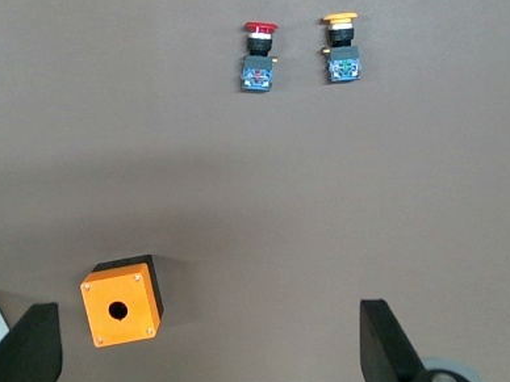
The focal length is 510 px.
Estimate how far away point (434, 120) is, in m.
0.609
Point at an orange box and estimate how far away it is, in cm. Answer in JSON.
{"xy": [122, 299], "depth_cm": 56.8}
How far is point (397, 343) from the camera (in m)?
0.122
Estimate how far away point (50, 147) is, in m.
0.618
